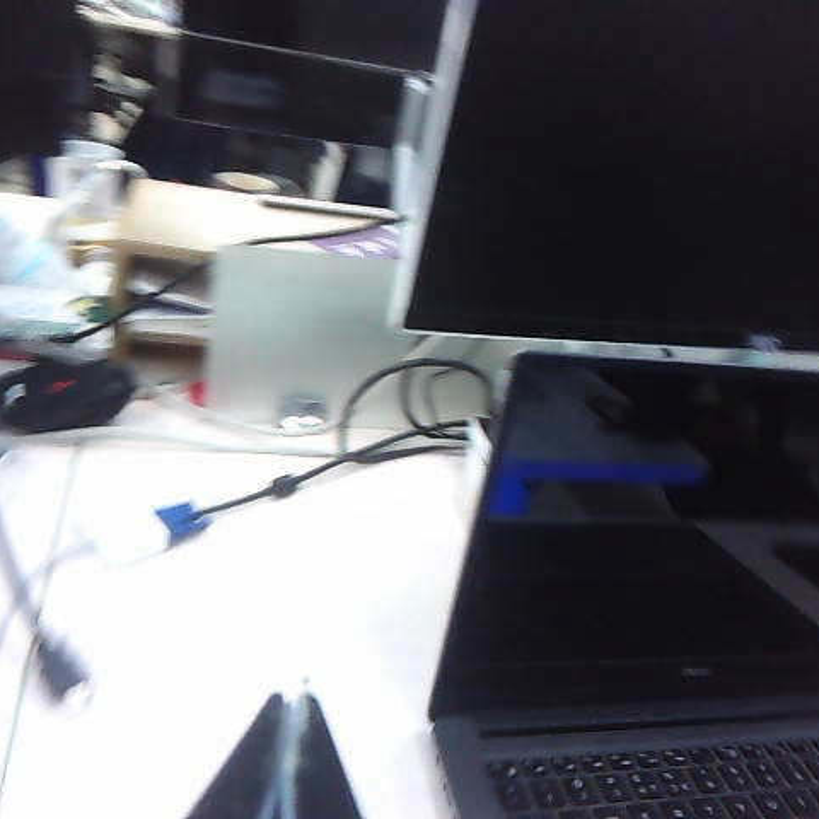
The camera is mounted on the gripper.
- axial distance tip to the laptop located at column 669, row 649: 0.26 metres.
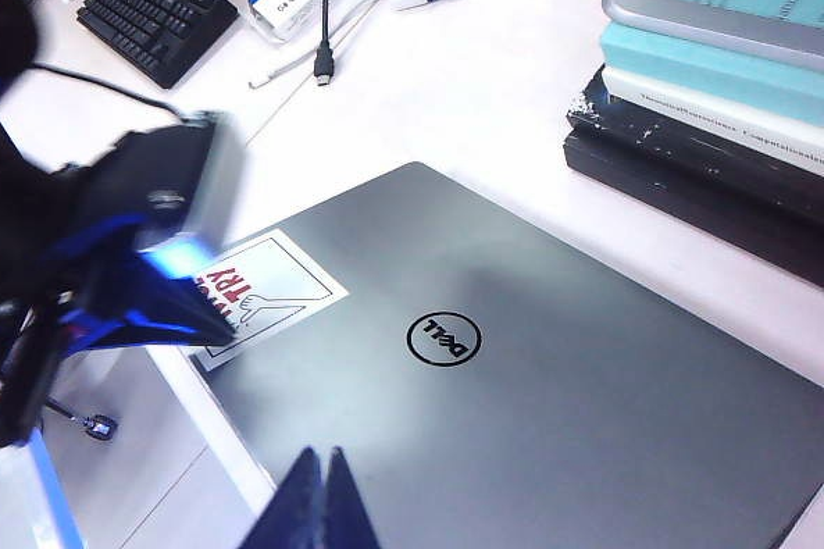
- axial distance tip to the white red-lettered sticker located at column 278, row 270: 0.26 metres.
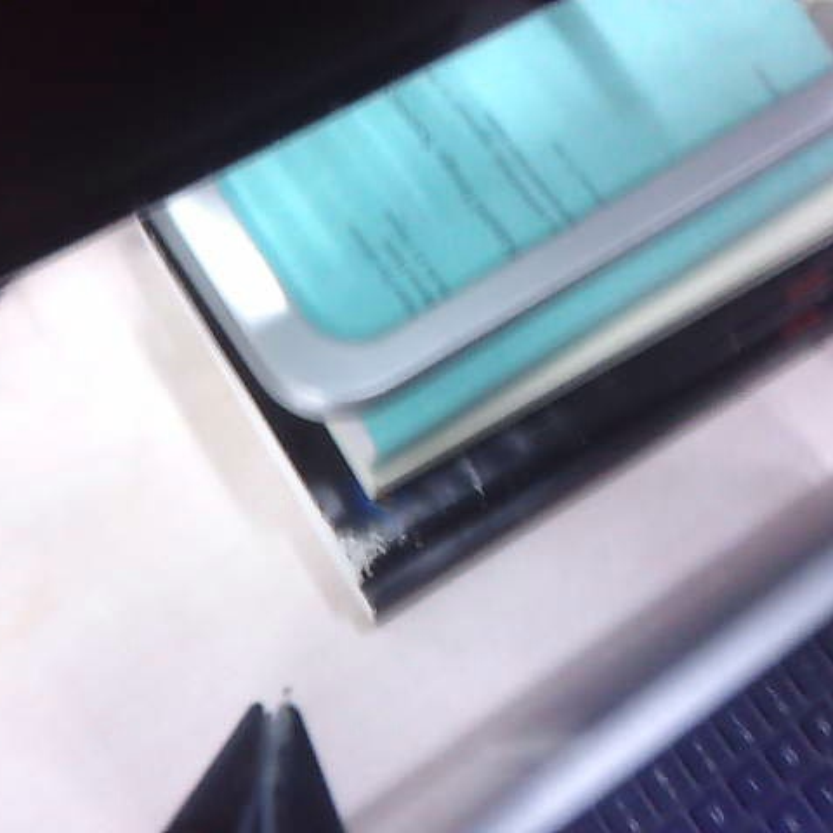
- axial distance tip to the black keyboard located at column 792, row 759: 0.14 metres.
